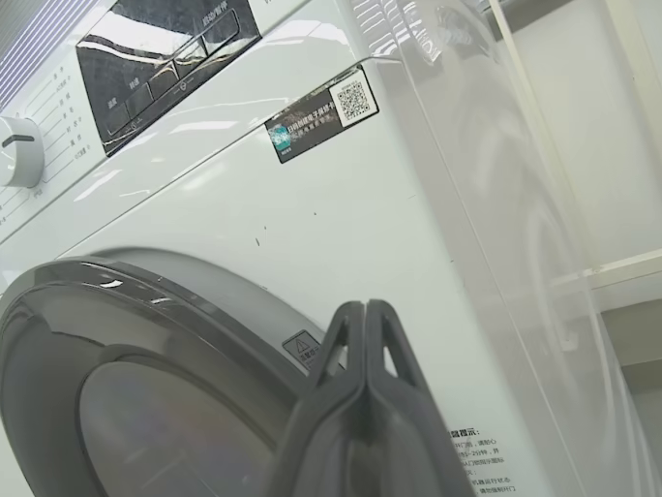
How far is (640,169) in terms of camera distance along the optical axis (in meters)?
1.052

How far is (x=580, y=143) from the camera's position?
43.47 inches

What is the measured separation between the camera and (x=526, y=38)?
1093mm

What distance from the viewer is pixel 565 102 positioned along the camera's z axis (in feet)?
3.590

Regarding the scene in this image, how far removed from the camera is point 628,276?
3.616 feet
